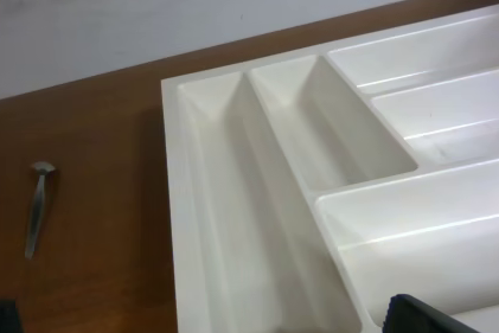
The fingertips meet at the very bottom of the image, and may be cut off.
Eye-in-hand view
(1) Estimate how far the metal spoon at (43, 167) sits to the left or right of the gripper tips. Reply in plain English.
Solution: The lateral offset of the metal spoon at (43, 167) from the gripper fingertips is 18 centimetres left.
(2) The metal spoon at (43, 167): how far in front of the fingers, along the direction the hand points? Reply in plain English.
Solution: Along the gripper's pointing direction, the metal spoon at (43, 167) lies ahead of the fingertips by 32 centimetres.
